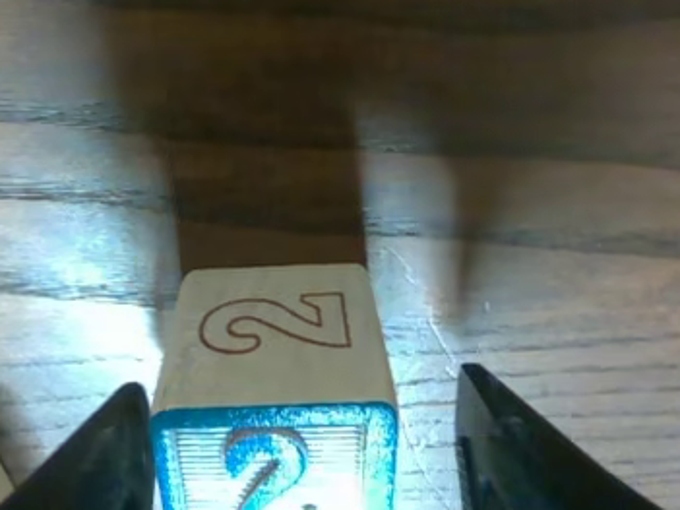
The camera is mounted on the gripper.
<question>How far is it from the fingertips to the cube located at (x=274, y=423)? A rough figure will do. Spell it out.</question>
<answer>two centimetres</answer>
